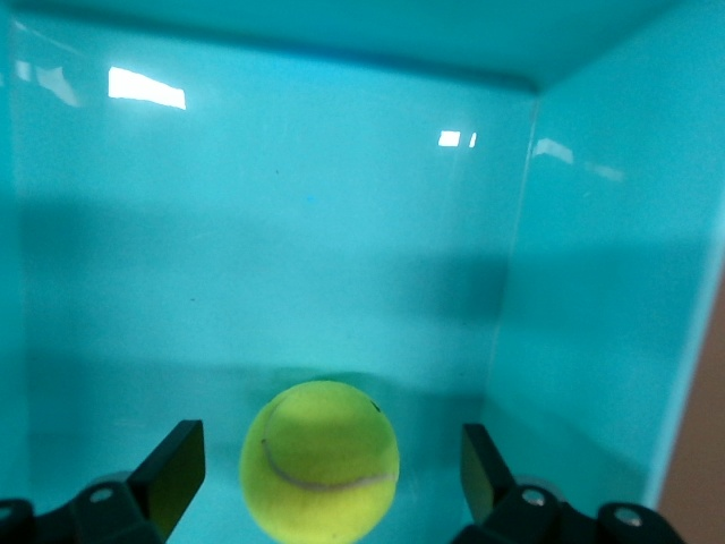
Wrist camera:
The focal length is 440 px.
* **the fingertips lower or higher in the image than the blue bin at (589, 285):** Lower.
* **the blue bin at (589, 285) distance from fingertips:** 10.8 centimeters.
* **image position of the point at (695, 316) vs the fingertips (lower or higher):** Higher.
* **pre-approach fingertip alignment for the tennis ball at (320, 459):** Left: 0.6 centimeters and down: 0.7 centimeters.
